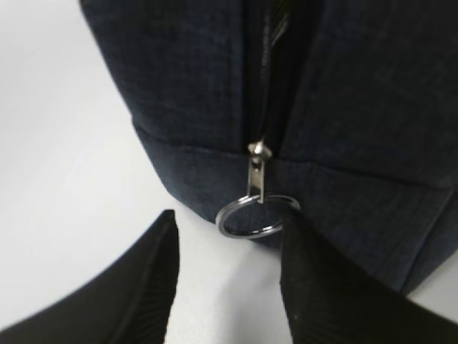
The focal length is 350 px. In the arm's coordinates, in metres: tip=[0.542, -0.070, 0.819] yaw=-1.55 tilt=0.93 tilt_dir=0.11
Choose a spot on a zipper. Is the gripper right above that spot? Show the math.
Zipper: pixel (273, 85)
Spot straight below the gripper: (242, 273)
Offset right in the picture ≈ 0.017 m
Offset up in the picture ≈ 0.020 m
Picture right, in the arm's axes = (cos(yaw), sin(yaw)) = (cos(-1.55), sin(-1.55)) = (0.021, -1.000)
Picture up, in the arm's axes = (-sin(yaw), cos(yaw)) = (1.000, 0.021)
Move = offset right · picture right + offset up · picture up = 0.017 · (0.021, -1.000) + 0.020 · (1.000, 0.021) = (0.020, -0.017) m
New position = tip + move = (0.542, -0.070) + (0.020, -0.017) = (0.562, -0.087) m
Length of the move = √(0.020² + (-0.017)²) = 0.026 m
Lined up (within 0.02 m)? 0.026 ≥ 0.02, so no
